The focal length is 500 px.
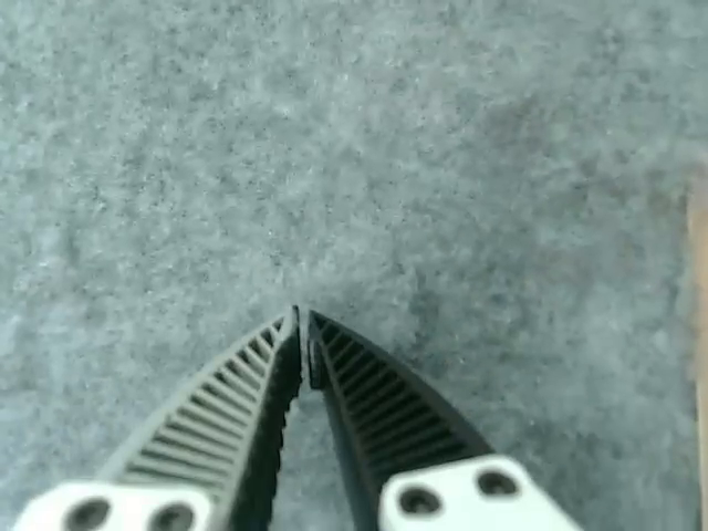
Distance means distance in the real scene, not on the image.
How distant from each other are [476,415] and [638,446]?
49 mm

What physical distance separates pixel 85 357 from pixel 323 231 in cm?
7.4

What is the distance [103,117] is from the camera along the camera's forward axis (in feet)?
0.481

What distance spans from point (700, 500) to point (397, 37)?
0.166 m

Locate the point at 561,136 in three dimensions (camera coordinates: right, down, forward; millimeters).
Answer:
(68, -38, 157)

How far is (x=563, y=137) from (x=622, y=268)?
4.4cm

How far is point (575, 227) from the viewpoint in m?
0.153

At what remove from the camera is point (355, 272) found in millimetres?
146

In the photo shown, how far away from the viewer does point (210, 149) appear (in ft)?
0.485

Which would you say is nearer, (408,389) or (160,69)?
(408,389)

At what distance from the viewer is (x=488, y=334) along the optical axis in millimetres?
146

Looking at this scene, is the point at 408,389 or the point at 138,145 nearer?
the point at 408,389

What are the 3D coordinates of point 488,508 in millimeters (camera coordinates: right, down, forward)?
(20, 34, 69)

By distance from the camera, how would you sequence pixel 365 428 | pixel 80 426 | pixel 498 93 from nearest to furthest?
pixel 365 428
pixel 80 426
pixel 498 93

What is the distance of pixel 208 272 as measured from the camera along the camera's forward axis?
14.2 cm

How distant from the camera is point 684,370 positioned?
0.493 ft

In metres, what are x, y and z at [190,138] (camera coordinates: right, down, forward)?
(-0.045, -0.035, 0.148)

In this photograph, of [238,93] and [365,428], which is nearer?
[365,428]

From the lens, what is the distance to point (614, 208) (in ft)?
0.509

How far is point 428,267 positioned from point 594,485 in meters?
0.077

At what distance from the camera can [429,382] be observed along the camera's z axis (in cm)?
14.2

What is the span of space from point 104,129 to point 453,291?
0.111m

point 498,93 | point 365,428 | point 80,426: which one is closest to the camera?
point 365,428
